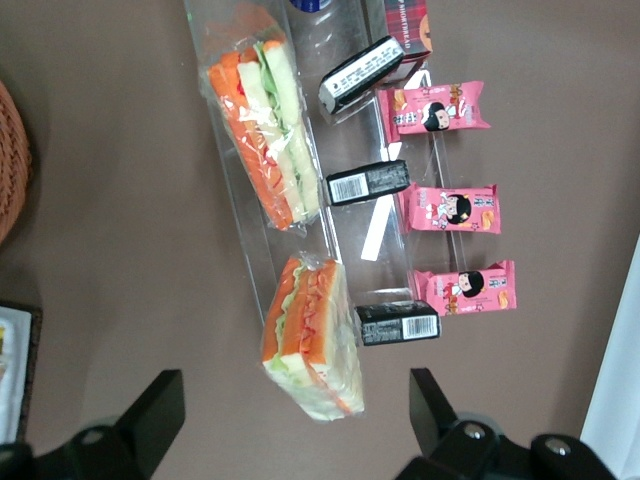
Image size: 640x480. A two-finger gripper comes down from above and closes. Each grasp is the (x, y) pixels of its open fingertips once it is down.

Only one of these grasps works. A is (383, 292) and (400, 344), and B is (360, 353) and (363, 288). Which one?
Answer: A

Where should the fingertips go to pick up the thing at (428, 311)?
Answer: [[391, 286], [395, 349]]

